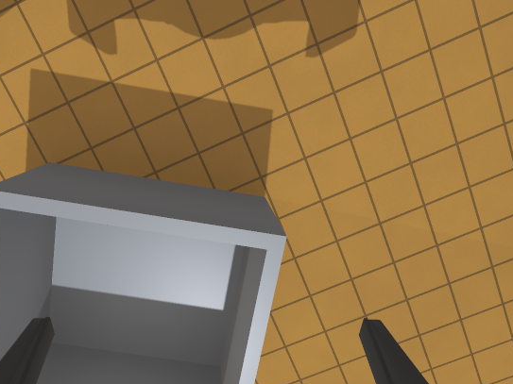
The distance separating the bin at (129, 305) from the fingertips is 0.13 m.
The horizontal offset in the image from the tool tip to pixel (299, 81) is 0.04 m to the right.
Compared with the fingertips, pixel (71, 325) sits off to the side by 0.08 m to the left.
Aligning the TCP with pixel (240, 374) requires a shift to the right.
